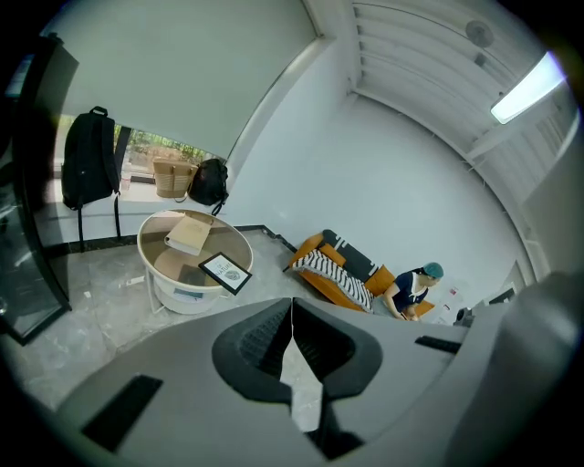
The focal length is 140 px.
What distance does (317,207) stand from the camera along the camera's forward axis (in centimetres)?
203.6

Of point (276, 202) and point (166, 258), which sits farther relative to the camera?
point (276, 202)

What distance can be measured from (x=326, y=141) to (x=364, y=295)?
2.188m

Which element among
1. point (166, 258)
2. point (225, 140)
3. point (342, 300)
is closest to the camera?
point (166, 258)

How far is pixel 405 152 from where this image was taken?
56.79 inches

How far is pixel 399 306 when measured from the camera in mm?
1122

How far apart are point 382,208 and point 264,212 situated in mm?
1730

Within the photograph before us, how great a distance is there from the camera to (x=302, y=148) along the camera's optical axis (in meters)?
1.786

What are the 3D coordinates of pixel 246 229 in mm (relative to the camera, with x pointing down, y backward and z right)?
(-30, -2011, -660)

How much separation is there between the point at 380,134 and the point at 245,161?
190.7 centimetres

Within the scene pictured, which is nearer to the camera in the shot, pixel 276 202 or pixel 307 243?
pixel 307 243

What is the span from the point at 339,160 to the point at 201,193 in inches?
72.02

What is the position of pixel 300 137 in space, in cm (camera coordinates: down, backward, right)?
(-122.3, -158.5, 12.6)

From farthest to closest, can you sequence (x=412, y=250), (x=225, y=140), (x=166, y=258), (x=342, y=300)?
(x=412, y=250) → (x=342, y=300) → (x=225, y=140) → (x=166, y=258)

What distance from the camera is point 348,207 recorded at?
73.53 inches

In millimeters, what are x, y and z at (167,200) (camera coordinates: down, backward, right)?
(-240, -839, -947)

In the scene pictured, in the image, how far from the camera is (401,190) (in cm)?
155.3

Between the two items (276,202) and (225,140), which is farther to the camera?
(276,202)

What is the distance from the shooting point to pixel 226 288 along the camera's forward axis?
1.696ft

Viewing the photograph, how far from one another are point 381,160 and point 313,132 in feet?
3.427

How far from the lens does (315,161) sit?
1956 mm

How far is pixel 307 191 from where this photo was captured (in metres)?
2.055

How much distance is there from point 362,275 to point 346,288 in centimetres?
59.7
